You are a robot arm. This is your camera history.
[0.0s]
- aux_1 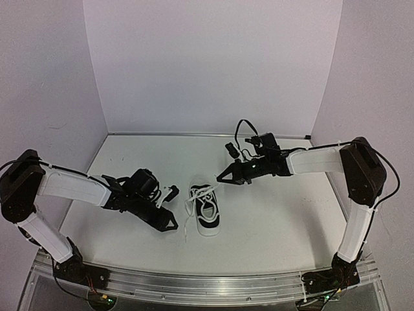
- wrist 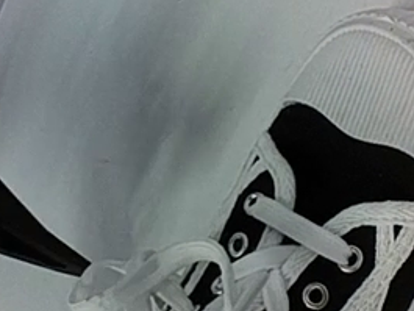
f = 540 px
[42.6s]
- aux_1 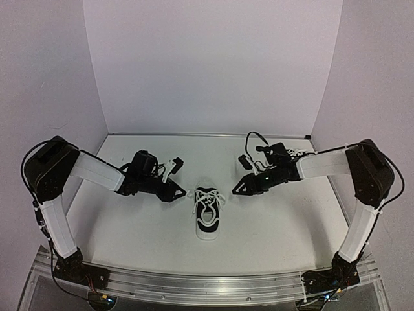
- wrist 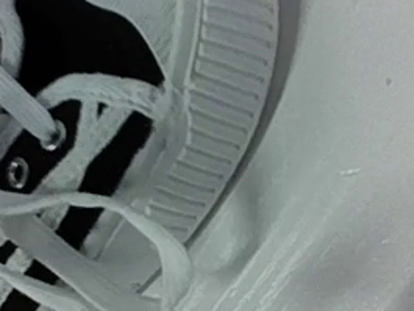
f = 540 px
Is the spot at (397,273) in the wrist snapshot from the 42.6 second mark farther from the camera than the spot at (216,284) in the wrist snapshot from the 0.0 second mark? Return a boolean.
False
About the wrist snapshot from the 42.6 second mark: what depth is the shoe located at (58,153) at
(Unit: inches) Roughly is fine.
5 in.
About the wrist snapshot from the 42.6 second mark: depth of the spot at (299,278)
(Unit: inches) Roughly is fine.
6 in.
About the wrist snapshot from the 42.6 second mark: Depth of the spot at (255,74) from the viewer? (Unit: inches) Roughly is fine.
6 in.
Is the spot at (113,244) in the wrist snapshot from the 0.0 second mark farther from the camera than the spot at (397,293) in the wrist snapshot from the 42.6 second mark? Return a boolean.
True
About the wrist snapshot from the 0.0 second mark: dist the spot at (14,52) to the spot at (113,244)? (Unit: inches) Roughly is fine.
12 in.
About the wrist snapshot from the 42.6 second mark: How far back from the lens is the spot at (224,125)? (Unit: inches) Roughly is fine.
6 in.
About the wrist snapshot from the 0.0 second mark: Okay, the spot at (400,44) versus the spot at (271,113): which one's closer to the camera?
The spot at (400,44).
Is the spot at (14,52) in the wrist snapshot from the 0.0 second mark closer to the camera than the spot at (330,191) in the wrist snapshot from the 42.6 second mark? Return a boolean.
False
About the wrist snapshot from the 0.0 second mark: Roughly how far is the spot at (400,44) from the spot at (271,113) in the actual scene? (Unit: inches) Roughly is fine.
4 in.
